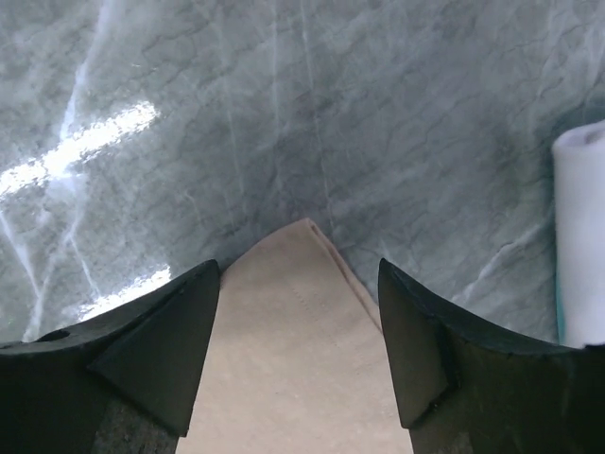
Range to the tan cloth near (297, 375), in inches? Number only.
7.1

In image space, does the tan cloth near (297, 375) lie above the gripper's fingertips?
no

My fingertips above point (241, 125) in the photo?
no

